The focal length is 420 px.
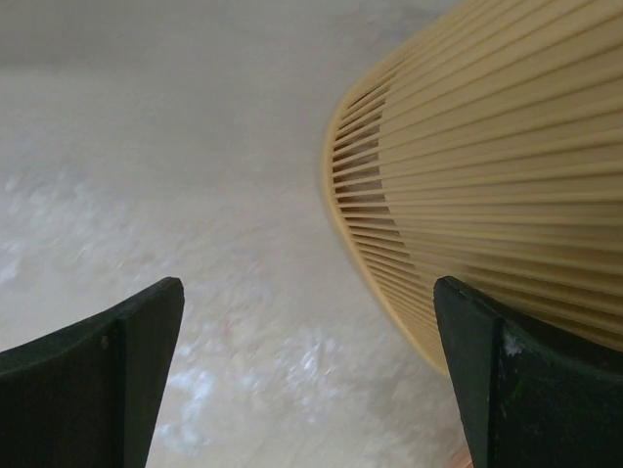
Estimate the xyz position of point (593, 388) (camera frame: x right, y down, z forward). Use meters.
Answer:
(0.044, 0.024, 0.065)

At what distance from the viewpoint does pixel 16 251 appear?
26.2 centimetres

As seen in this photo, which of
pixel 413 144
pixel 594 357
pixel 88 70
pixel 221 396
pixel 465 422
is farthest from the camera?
pixel 221 396

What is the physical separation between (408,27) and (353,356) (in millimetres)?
224

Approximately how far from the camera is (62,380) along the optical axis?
3.03 inches

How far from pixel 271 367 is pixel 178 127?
0.554 ft

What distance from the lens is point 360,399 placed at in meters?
0.296

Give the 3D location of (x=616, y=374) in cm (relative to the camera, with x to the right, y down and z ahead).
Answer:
(4.7, 2.1, 6.3)

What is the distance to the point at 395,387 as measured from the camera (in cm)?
29.9

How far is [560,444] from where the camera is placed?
74 millimetres

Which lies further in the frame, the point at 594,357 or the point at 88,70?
the point at 88,70

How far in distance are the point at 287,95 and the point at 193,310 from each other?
153mm

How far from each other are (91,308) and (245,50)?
19.2 centimetres

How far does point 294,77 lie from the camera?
27.2cm

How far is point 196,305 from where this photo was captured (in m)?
0.278

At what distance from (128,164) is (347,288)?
6.40 inches

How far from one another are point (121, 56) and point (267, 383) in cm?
23.0

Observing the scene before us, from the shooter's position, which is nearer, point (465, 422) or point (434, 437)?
point (465, 422)

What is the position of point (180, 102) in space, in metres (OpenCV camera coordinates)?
(-0.082, -0.082, 0.265)

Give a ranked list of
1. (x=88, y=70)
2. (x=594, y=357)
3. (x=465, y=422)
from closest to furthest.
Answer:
(x=594, y=357) → (x=465, y=422) → (x=88, y=70)

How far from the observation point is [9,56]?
0.251 meters

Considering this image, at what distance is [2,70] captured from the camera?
0.825ft
